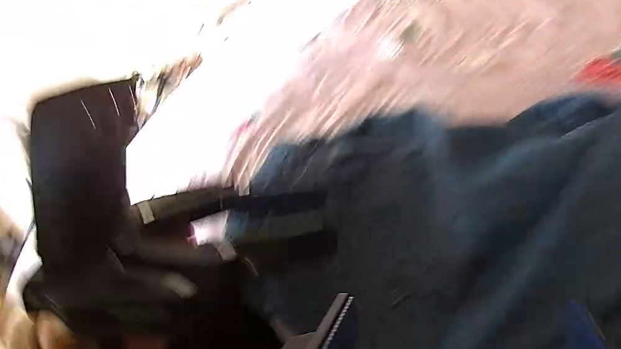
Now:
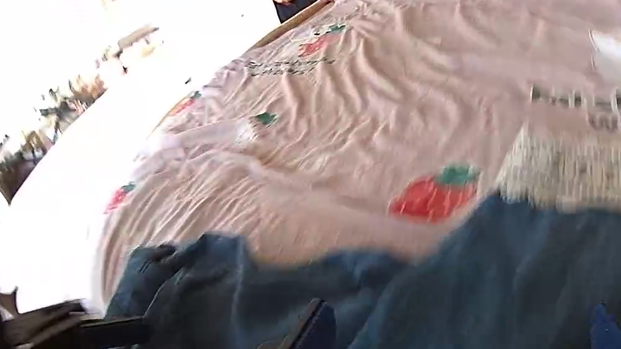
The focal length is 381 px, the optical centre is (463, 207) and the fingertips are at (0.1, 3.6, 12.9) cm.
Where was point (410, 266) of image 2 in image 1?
out of view
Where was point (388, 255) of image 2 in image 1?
[594, 101]
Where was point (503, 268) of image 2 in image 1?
out of view
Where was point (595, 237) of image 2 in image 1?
out of view
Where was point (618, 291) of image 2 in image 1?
out of view
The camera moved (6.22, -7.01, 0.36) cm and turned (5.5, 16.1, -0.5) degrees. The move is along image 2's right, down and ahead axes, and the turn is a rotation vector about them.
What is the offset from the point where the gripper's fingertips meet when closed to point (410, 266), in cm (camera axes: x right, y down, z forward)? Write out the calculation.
Match in image 1: out of view, so can't triangulate
Depth ≈ 21.2 cm
Right of the camera = (x − centre x) × depth / focal length = (410 − 463) × 21.2 / 381 = -2.9 cm
Down from the camera = (y − centre y) × depth / focal length = (266 − 207) × 21.2 / 381 = 3.3 cm
Offset = (right, down, depth) − fingertips = (-2.9, 3.3, 21.2) − (0.1, 3.6, 12.9) = (-3.0, -0.3, 8.3) cm
Between the fingers? no
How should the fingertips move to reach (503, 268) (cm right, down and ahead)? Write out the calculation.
Match in image 1: out of view, so can't triangulate
Depth ≈ 20.3 cm
Right of the camera = (x − centre x) × depth / focal length = (503 − 463) × 20.3 / 381 = 2.1 cm
Down from the camera = (y − centre y) × depth / focal length = (268 − 207) × 20.3 / 381 = 3.3 cm
Offset = (right, down, depth) − fingertips = (2.1, 3.3, 20.3) − (0.1, 3.6, 12.9) = (2.0, -0.3, 7.4) cm
Between the fingers? no
